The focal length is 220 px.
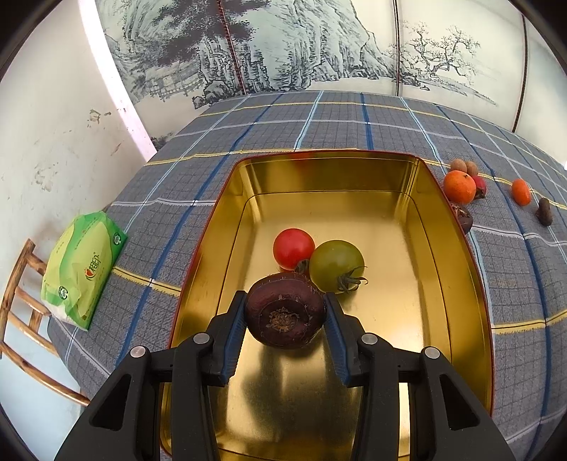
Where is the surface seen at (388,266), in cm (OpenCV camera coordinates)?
(8.3, 2.2, 16.0)

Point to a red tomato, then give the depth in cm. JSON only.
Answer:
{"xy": [293, 247], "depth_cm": 15.2}

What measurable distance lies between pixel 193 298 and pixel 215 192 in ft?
0.520

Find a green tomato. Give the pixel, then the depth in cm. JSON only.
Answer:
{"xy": [337, 265], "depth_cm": 13.2}

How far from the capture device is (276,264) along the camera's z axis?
0.178m

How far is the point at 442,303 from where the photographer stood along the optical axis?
13.0cm

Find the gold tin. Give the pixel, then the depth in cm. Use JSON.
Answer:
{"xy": [213, 227], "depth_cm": 15.3}

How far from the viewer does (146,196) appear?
282mm

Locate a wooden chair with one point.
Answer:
(33, 303)

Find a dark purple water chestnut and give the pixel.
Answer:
(285, 312)

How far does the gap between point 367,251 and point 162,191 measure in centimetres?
28.1

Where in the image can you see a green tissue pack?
(83, 270)

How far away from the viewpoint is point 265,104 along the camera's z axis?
1.440ft

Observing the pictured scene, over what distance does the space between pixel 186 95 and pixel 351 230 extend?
2.545ft

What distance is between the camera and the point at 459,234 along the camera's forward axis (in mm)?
112

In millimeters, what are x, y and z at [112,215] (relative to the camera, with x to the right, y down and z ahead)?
(-281, -41, 274)

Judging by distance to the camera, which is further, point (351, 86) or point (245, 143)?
point (351, 86)

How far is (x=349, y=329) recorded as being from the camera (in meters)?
0.081

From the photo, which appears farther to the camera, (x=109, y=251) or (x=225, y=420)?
(x=109, y=251)

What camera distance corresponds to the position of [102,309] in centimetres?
17.0

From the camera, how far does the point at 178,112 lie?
661 millimetres

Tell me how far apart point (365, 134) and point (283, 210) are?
198mm
